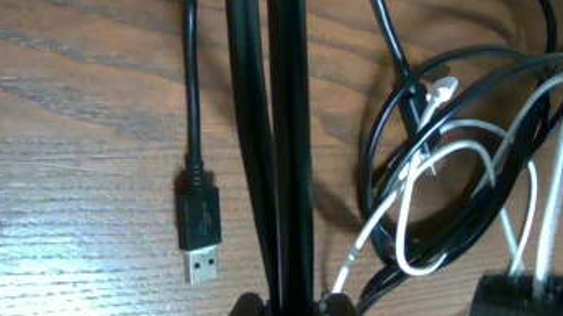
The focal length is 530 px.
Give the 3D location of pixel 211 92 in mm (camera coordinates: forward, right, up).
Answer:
(189, -25, 23)

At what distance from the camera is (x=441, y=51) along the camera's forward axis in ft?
0.76

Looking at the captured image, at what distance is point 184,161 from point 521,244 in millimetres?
199

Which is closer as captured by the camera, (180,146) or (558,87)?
(180,146)

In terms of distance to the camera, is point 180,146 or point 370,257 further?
point 370,257

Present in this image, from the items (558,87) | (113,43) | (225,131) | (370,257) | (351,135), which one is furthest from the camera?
(558,87)

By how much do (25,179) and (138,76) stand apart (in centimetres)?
4.8

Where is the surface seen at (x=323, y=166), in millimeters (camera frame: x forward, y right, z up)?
(218, 17, -3)

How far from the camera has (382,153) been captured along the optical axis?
0.755 feet

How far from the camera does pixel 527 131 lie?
260 mm

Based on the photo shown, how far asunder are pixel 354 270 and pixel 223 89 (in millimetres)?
104

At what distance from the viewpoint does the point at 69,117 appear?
0.558 feet

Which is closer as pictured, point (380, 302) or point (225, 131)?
point (225, 131)

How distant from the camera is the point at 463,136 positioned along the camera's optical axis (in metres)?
0.25

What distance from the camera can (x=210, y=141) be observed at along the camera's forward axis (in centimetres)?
19.3

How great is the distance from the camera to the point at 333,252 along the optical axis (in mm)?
232

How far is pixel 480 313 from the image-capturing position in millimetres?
200

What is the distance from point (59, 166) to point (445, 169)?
16.8cm

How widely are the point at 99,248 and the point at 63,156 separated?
0.04 m

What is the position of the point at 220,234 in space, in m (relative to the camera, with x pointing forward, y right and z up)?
(0.199, -0.023, -0.028)

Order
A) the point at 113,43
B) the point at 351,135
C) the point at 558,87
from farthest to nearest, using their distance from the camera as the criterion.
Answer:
the point at 558,87 > the point at 351,135 > the point at 113,43

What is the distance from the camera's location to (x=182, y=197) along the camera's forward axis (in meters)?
0.19

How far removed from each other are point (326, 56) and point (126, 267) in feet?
0.35
